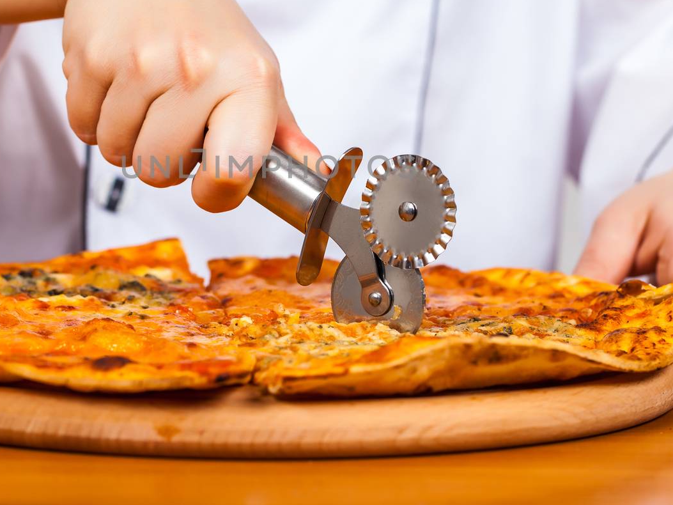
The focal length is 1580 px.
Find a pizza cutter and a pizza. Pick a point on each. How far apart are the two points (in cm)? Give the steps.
Pizza cutter: at (366, 231), depth ≈ 54.7 cm
Pizza: at (228, 326), depth ≈ 57.0 cm
Difference across the image ≈ 6.0 cm
Depth difference = 57.0 - 54.7 = 2.3 cm
Distance = √(difference across the image² + depth difference²) = √(6.0² + 2.3²) = 6.4 cm
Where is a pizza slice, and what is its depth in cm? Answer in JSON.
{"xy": [452, 332], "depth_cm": 54.7}
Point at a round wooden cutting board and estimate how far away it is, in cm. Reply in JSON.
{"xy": [242, 417], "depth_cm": 47.9}
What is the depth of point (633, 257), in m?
0.696
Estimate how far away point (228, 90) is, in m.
0.533
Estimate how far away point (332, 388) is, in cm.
48.7
